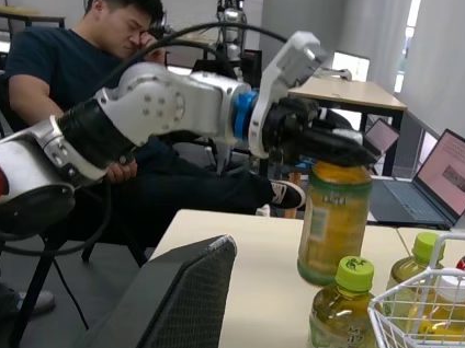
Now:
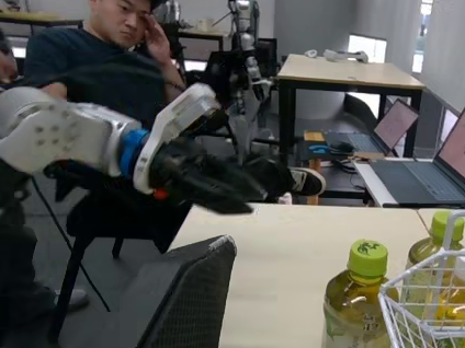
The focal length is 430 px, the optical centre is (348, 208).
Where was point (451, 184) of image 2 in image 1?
[428, 205]
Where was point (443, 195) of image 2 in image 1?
[421, 215]
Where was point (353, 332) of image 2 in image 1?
[338, 343]
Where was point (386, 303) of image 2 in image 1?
[375, 317]
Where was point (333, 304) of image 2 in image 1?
[320, 317]
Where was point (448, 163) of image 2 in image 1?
[426, 184]
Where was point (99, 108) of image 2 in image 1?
moved
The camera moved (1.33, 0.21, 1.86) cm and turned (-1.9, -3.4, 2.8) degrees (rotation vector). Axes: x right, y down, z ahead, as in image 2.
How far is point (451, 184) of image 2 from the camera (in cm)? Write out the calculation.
Same point in image 1: (428, 205)
Lens distortion: small
With the camera's turn undone = (428, 205) rotated by (1.9, 3.4, -2.8) degrees = (454, 186)
Disparity in x = 454 - 451 = 3 px, too small to triangulate
Depth by eye ≈ 115.3 cm
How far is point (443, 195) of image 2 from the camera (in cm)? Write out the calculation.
Same point in image 1: (421, 215)
Lens distortion: small
With the camera's turn undone = (421, 215) rotated by (1.9, 3.4, -2.8) degrees = (447, 196)
Disparity in x = 447 - 443 = 4 px, too small to triangulate
Depth by eye ≈ 107.9 cm
